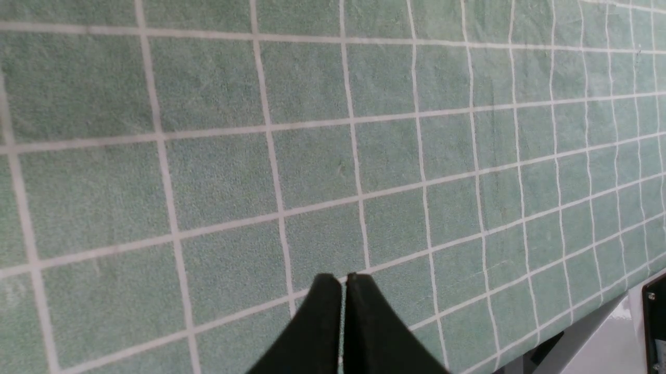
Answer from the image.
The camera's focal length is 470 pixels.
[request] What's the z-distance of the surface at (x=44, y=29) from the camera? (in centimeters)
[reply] I'd estimate 15.9 cm.
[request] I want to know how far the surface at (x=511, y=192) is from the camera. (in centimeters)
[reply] 31.8 cm or so.
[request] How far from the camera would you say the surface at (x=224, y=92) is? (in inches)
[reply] The surface at (x=224, y=92) sits about 7.8 in away.
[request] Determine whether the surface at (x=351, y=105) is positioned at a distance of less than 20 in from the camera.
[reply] Yes
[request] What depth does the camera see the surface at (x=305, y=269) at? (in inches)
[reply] About 8.8 in from the camera.
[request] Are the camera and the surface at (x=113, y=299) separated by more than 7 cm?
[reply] Yes
